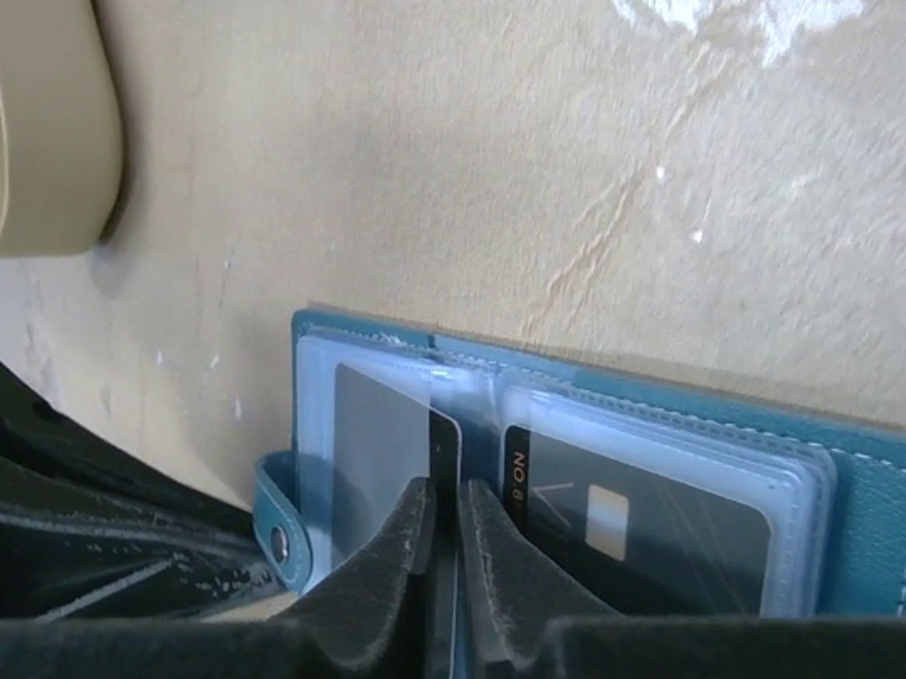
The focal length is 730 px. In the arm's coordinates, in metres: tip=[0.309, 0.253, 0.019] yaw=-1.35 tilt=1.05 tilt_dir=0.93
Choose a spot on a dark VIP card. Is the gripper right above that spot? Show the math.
Dark VIP card: at (658, 542)
Going straight down, the gripper lands at: (447, 490)
Offset right in the image ≈ 0.048 m
Offset up in the image ≈ 0.001 m
Image right, in the arm's axes = (cos(yaw), sin(yaw)) = (cos(-1.35), sin(-1.35)) = (0.219, -0.976)
Image up, in the arm's axes = (-sin(yaw), cos(yaw)) = (0.976, 0.219)
Move = offset right × image right + offset up × image up = 0.048 × (0.219, -0.976) + 0.001 × (0.976, 0.219) = (0.011, -0.047) m
Goal = tip + move = (0.309, 0.253) + (0.011, -0.047) = (0.320, 0.206) m
Length of the move = √(0.011² + (-0.047)²) = 0.048 m
Lined up (within 0.02 m)? 0.048 ≥ 0.02, so no
